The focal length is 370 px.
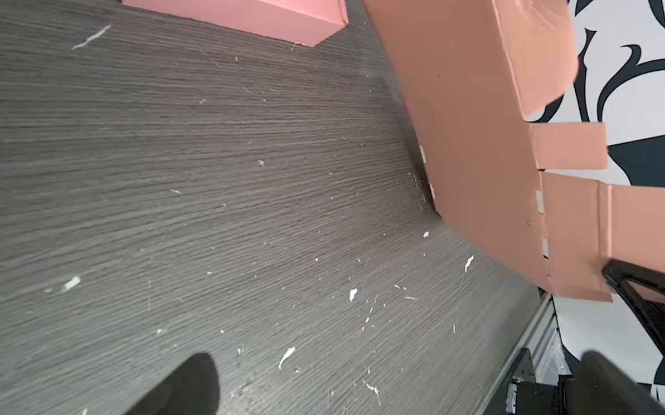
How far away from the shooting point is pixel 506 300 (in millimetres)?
573

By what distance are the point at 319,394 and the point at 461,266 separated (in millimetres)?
261

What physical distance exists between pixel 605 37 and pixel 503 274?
0.453 meters

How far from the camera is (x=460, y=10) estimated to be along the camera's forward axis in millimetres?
238

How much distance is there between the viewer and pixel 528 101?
240 millimetres

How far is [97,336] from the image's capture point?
8.08 inches

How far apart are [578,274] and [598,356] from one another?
0.780ft

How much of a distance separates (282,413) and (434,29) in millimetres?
276

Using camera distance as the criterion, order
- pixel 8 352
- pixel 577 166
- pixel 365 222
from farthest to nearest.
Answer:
pixel 365 222 → pixel 577 166 → pixel 8 352

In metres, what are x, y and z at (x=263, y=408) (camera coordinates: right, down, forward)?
(-0.040, 0.117, 0.263)

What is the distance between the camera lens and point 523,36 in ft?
0.729

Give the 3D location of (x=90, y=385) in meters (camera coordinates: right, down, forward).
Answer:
(-0.108, 0.074, 0.203)

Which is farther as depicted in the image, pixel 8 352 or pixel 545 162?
pixel 545 162

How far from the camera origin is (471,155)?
0.317 metres

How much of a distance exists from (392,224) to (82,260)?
253 millimetres

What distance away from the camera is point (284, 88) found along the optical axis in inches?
11.75

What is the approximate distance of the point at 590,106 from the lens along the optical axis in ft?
2.071

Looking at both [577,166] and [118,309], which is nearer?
[118,309]

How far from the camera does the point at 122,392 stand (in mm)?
211

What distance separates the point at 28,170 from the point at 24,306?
55 millimetres

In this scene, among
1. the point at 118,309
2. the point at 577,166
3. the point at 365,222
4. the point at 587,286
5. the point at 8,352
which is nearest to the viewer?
the point at 8,352

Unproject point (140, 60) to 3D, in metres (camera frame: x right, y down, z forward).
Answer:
(-0.107, -0.079, 0.226)

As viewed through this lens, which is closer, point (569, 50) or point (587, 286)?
point (569, 50)
